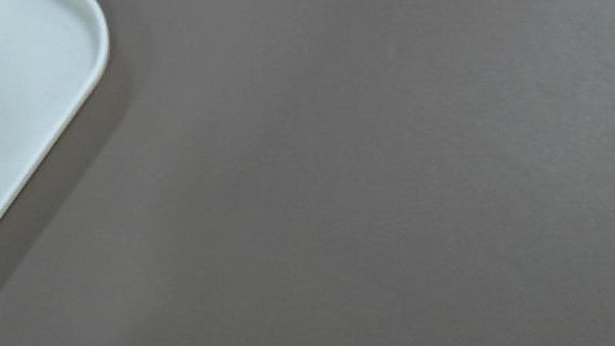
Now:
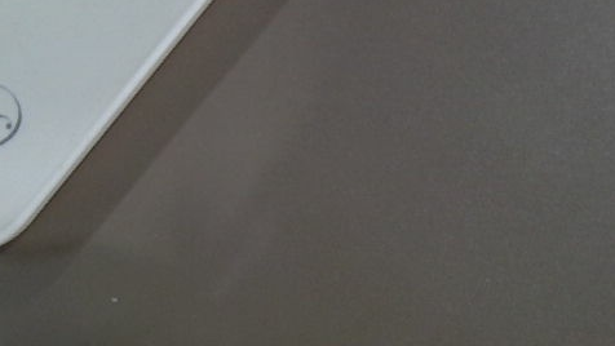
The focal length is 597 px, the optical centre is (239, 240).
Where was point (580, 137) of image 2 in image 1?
[294, 249]
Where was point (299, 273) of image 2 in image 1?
out of view
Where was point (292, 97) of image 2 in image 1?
[96, 235]
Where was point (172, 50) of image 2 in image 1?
[8, 208]
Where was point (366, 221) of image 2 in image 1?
[154, 321]
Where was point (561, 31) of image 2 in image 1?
[275, 176]
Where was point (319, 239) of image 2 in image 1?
[123, 337]
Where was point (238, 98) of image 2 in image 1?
[58, 239]
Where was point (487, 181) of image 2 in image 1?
[235, 285]
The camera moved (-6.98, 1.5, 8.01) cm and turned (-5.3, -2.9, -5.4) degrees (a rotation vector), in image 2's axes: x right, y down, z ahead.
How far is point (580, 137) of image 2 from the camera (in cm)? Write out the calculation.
Same point in image 1: (294, 249)
Lens distortion: small
Corrected for the turn = (294, 249) rotated by (5.3, 2.9, 5.4) degrees = (326, 200)
Shift in x = 326 − 580 = -254 px
Pixels from centre = 326 − 239 = 87 px
Depth = (focal length × move right − pixels from centre × move ahead) ÷ shift = (597 × (-6.98) − 87 × 8.01) ÷ (-254) = (-4167.06 − 696.87) ÷ (-254) = -4863.93 ÷ (-254) = 19.1 cm
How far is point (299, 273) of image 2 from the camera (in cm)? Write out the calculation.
Same point in image 1: out of view, so can't triangulate
Depth by eye ≈ 20.4 cm
